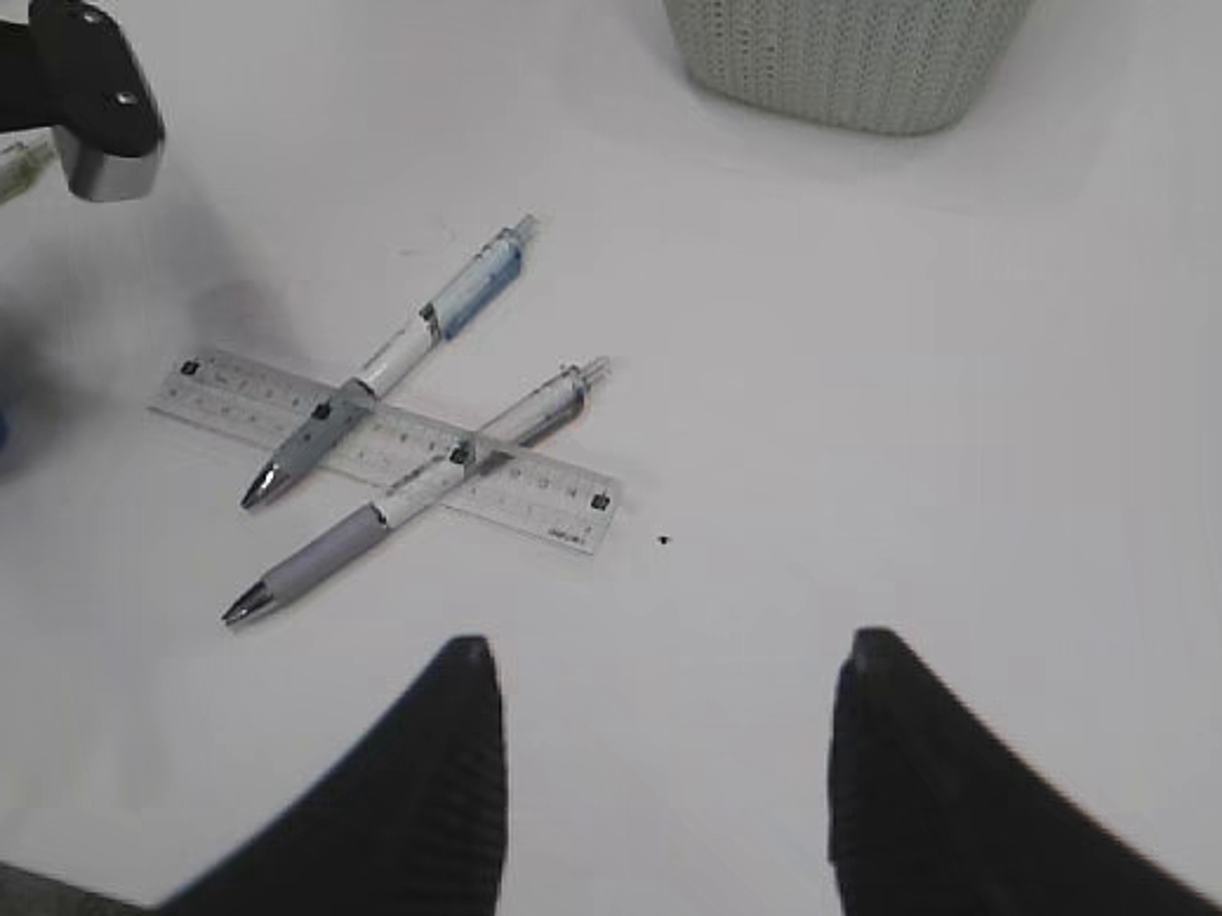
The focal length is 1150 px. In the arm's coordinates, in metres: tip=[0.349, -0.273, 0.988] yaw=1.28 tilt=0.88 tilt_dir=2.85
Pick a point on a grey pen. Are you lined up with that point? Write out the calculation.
Grey pen: at (556, 403)
Spot straight below the gripper: (649, 866)
Gap right in the image ≈ -0.031 m
Gap up in the image ≈ 0.148 m
Image right, in the arm's axes = (cos(yaw), sin(yaw)) = (cos(1.28), sin(1.28)) = (0.287, 0.958)
Image up, in the arm's axes = (-sin(yaw), cos(yaw)) = (-0.958, 0.287)
Move = gap right × image right + gap up × image up = -0.031 × (0.287, 0.958) + 0.148 × (-0.958, 0.287) = (-0.151, 0.013) m
New position = tip + move = (0.349, -0.273) + (-0.151, 0.013) = (0.198, -0.260) m
Distance to move = √((-0.151)² + 0.013²) = 0.152 m
Lined up (within 0.02 m)? 0.152 ≥ 0.02, so no
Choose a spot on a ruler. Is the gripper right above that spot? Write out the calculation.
Ruler: at (241, 399)
Spot straight below the gripper: (649, 866)
Gap right in the image ≈ -0.136 m
Gap up in the image ≈ 0.151 m
Image right, in the arm's axes = (cos(yaw), sin(yaw)) = (cos(1.28), sin(1.28)) = (0.287, 0.958)
Image up, in the arm's axes = (-sin(yaw), cos(yaw)) = (-0.958, 0.287)
Move = gap right × image right + gap up × image up = -0.136 × (0.287, 0.958) + 0.151 × (-0.958, 0.287) = (-0.184, -0.087) m
New position = tip + move = (0.349, -0.273) + (-0.184, -0.087) = (0.165, -0.360) m
Distance to move = √((-0.184)² + (-0.087)²) = 0.204 m
Lined up (within 0.02 m)? 0.204 ≥ 0.02, so no
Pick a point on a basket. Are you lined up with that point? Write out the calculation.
Basket: at (848, 15)
Spot straight below the gripper: (649, 866)
Gap right in the image ≈ 0.073 m
Gap up in the image ≈ 0.280 m
Image right, in the arm's axes = (cos(yaw), sin(yaw)) = (cos(1.28), sin(1.28)) = (0.287, 0.958)
Image up, in the arm's axes = (-sin(yaw), cos(yaw)) = (-0.958, 0.287)
Move = gap right × image right + gap up × image up = 0.073 × (0.287, 0.958) + 0.280 × (-0.958, 0.287) = (-0.247, 0.150) m
New position = tip + move = (0.349, -0.273) + (-0.247, 0.150) = (0.102, -0.123) m
Distance to move = √((-0.247)² + 0.150²) = 0.289 m
Lined up (within 0.02 m)? 0.289 ≥ 0.02, so no
